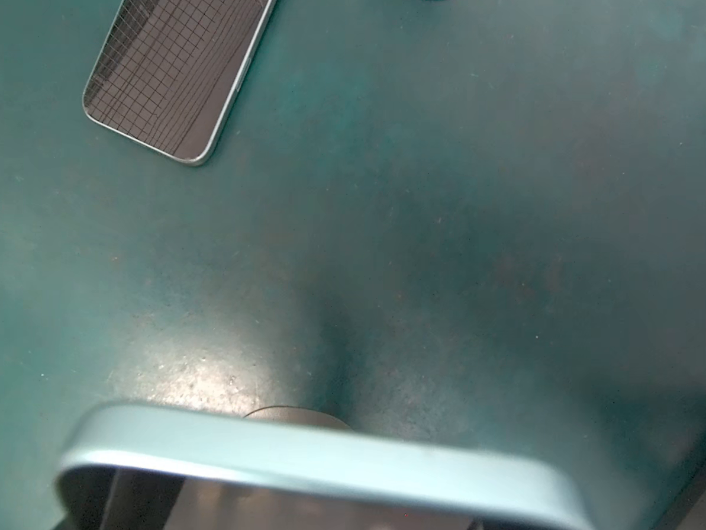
Prompt: Looking at this photo, is the spot at (151, 481) farther from the camera than the spot at (548, 59)? Answer yes or no.
Response: No.

Prompt: How far off is the spot at (272, 189) from whoever took this picture? Roughly is fine.
Response: The camera sees the spot at (272, 189) at a depth of 199 mm.

Prompt: what is distance of the spot at (422, 158) to the camera
Roughly is fine.
Response: The depth of the spot at (422, 158) is 207 mm.

